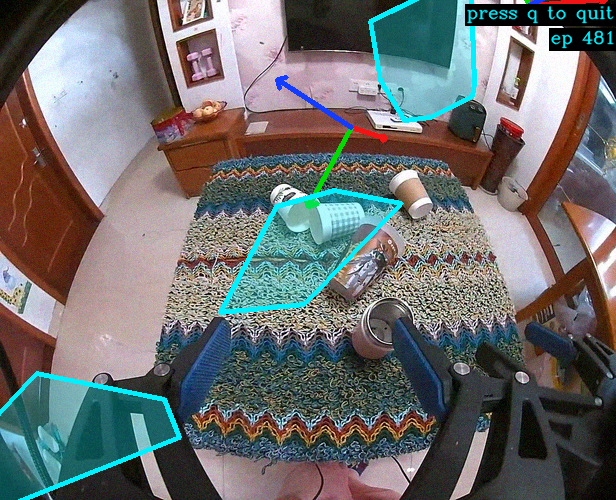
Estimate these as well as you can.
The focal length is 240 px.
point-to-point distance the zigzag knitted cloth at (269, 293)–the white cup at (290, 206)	5.8in
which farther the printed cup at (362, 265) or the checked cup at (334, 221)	the checked cup
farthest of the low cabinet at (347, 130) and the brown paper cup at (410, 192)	the low cabinet
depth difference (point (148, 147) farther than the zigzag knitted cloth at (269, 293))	63.3in
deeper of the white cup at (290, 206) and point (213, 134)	point (213, 134)
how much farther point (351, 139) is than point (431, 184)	28.9in
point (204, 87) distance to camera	45.2in
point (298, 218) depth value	16.5in
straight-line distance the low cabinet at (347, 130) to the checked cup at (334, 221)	43.3in
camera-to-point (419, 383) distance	3.1in
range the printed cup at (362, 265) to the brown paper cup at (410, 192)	8.1in
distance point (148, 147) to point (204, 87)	54.8in
